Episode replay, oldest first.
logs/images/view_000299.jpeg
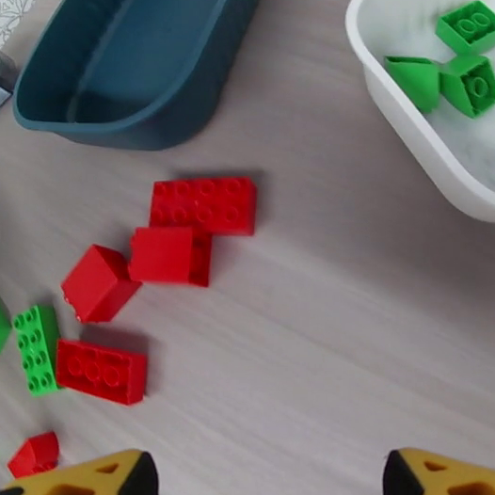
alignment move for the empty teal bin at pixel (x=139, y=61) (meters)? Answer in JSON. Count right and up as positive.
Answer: {"right_m": -0.114, "up_m": 0.114}
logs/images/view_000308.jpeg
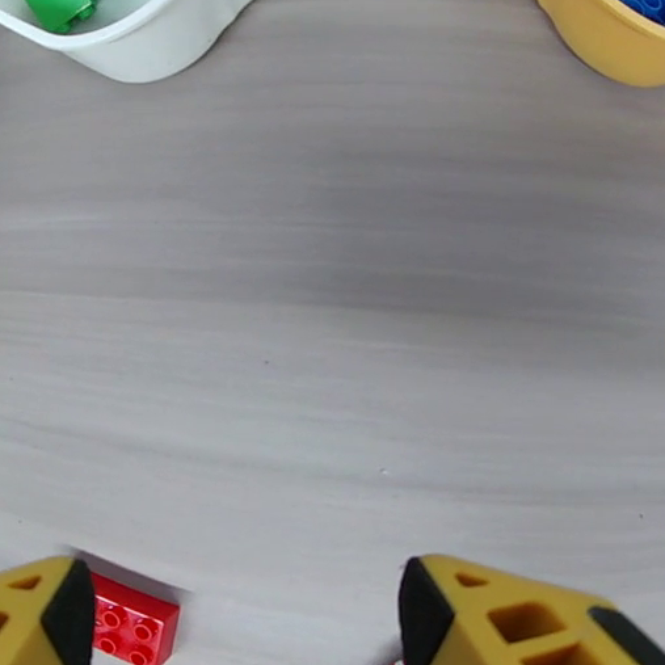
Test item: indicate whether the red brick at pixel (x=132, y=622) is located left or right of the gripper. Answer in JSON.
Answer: {"answer": "left"}
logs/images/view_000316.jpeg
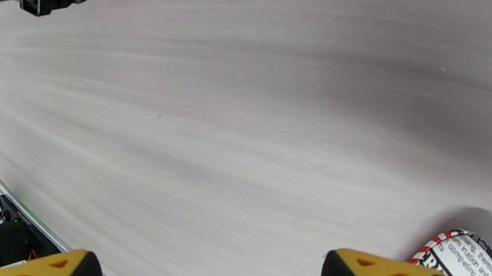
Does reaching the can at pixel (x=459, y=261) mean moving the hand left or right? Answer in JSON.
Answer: {"answer": "right"}
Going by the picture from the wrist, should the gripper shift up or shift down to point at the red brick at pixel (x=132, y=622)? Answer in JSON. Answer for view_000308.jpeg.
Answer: {"answer": "down"}
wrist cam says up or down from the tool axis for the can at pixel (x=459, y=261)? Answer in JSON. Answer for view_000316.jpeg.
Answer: {"answer": "down"}
